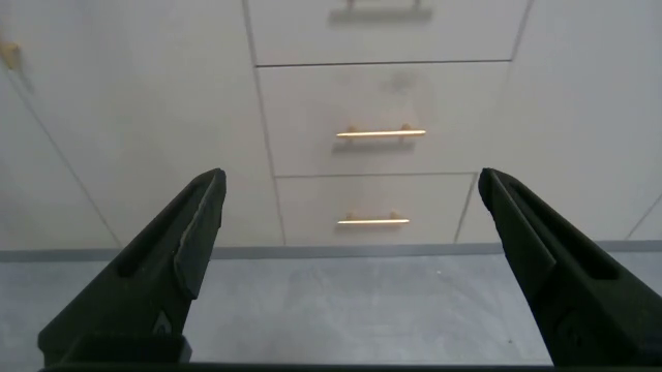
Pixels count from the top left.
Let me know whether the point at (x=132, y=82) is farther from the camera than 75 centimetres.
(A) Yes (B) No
(B) No
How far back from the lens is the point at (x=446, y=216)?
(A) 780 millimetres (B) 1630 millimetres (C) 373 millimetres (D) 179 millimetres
(A) 780 millimetres
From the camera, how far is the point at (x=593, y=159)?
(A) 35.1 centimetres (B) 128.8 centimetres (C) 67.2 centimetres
(C) 67.2 centimetres
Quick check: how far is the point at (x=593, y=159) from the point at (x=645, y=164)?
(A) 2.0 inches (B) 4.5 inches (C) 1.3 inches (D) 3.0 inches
(B) 4.5 inches
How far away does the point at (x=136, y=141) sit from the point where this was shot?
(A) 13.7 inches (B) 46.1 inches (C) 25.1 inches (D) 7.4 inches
(C) 25.1 inches
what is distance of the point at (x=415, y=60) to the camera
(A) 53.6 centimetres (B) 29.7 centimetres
(A) 53.6 centimetres
